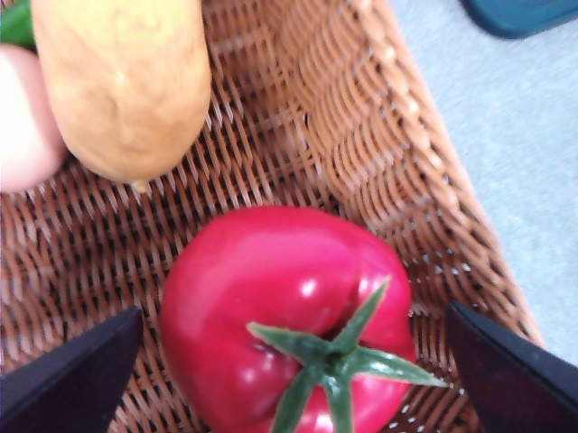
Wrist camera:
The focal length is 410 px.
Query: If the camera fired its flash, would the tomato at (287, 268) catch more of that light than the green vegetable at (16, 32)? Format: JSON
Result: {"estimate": "yes"}
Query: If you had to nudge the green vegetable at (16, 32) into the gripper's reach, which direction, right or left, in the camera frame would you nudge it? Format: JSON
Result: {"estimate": "right"}
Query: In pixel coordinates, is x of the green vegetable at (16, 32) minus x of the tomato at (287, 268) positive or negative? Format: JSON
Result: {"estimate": "negative"}
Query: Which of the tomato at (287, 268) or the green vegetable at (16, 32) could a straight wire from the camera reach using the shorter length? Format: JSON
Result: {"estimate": "the tomato"}
